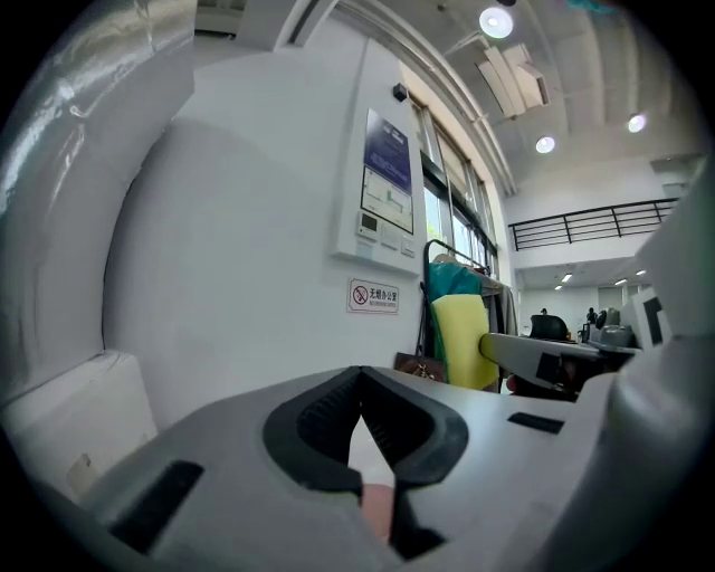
Tell me: the spot at 487,239 or the spot at 456,201, which is nearer the camera? -> The spot at 456,201
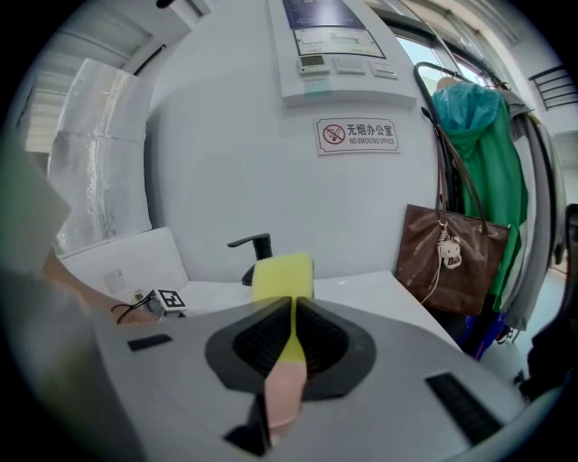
Tell me: the spot at 238,143 or the spot at 325,318, which is nearer the camera? -> The spot at 325,318
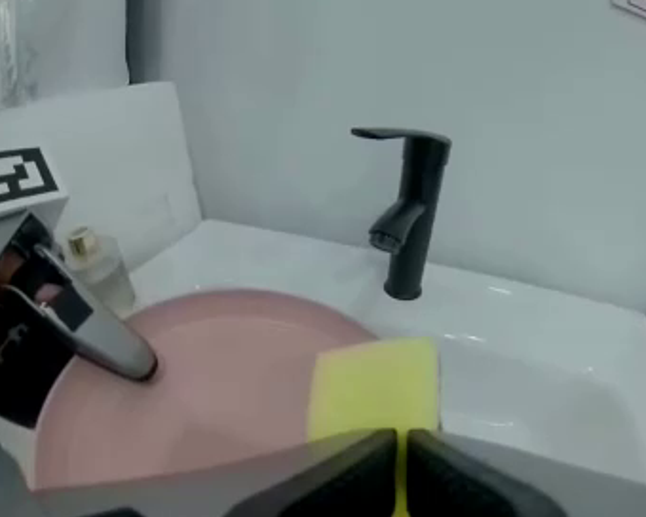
Tell me: the spot at 474,428 or the spot at 206,377, which is nearer the camera? -> The spot at 206,377
